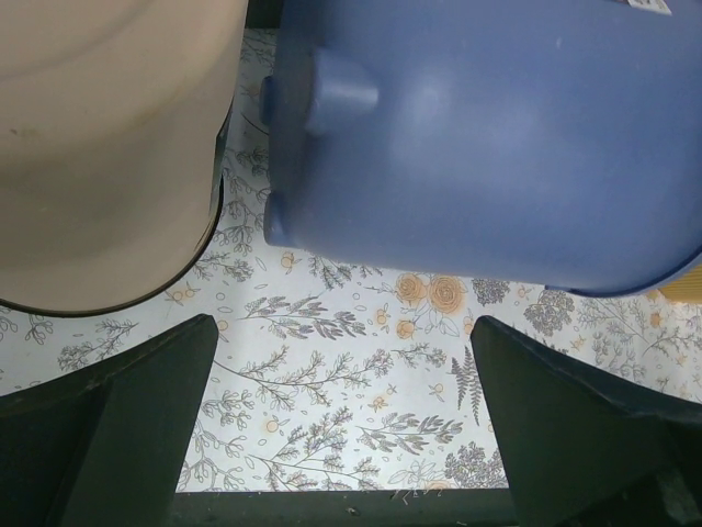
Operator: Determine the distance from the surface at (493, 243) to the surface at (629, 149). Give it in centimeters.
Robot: The distance from the surface at (493, 243) to the surface at (629, 149) is 8.5 centimetres.
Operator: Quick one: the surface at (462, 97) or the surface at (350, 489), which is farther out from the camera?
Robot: For the surface at (350, 489) versus the surface at (462, 97), the deeper object is the surface at (350, 489).
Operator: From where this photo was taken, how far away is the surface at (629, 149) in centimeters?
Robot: The surface at (629, 149) lies at roughly 22.2 centimetres from the camera.
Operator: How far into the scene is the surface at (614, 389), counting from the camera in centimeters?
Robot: The surface at (614, 389) appears at a camera distance of 8.3 centimetres.
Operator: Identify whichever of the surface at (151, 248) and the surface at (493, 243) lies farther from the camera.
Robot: Comparing the surface at (493, 243) and the surface at (151, 248), the more distant object is the surface at (493, 243).
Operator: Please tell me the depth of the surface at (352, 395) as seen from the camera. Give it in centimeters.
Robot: The surface at (352, 395) appears at a camera distance of 37.0 centimetres.
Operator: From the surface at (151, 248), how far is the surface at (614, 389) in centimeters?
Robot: Measured point to point, the surface at (151, 248) and the surface at (614, 389) are 19.2 centimetres apart.
